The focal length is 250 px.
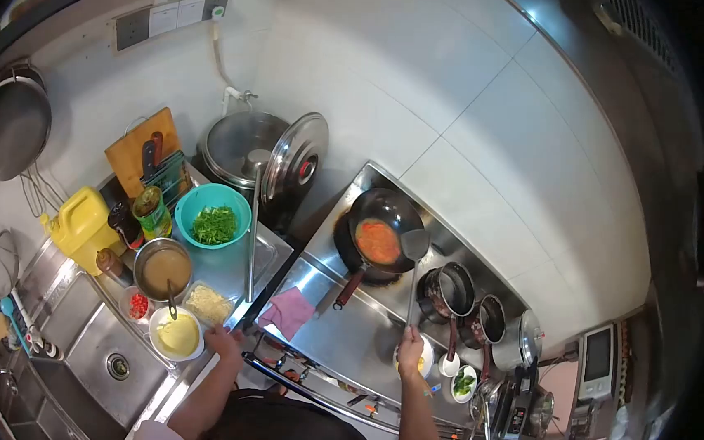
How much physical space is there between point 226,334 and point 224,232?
32.9 cm

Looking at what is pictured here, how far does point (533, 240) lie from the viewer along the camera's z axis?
897 millimetres

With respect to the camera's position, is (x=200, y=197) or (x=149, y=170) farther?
(x=200, y=197)

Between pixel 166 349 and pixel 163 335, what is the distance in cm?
4.1

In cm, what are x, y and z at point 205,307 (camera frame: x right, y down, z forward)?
(-41.0, 24.6, 59.7)

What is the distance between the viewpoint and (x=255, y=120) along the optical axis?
875mm

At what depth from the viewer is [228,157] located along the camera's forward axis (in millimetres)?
841

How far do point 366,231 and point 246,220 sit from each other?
457 mm

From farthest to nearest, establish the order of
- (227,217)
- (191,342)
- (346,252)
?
(346,252) > (227,217) > (191,342)

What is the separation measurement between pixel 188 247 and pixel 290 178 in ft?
1.361

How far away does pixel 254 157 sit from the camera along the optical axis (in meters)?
0.826

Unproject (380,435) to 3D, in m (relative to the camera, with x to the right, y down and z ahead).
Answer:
(0.134, 0.811, 0.700)

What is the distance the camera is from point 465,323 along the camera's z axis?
39.22 inches

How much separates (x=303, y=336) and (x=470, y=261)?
0.907 m

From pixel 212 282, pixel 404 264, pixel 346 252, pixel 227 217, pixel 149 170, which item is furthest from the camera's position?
pixel 404 264

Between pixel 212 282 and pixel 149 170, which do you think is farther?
pixel 212 282

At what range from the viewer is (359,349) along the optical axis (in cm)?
82.0

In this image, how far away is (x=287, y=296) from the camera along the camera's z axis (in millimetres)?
767

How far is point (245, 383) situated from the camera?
111.4 centimetres

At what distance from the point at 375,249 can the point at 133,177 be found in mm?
852

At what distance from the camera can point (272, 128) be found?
1015 mm

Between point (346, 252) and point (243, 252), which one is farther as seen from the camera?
point (346, 252)

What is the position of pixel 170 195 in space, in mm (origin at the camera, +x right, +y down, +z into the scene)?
(-529, -78, 604)
